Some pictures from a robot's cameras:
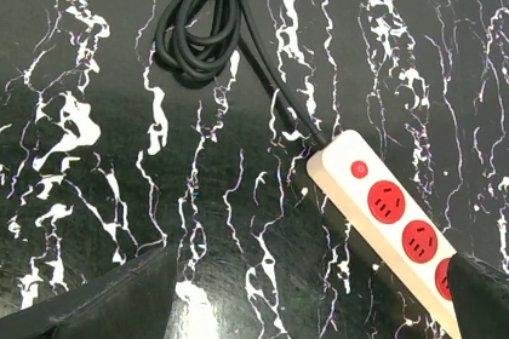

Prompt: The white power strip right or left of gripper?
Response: right

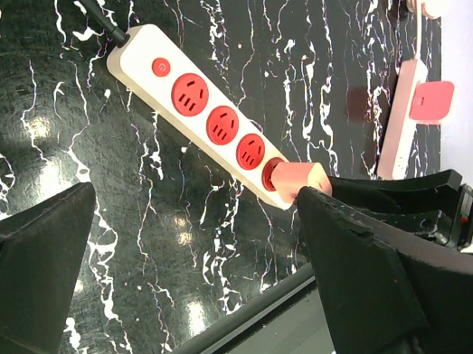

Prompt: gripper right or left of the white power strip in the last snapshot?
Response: right

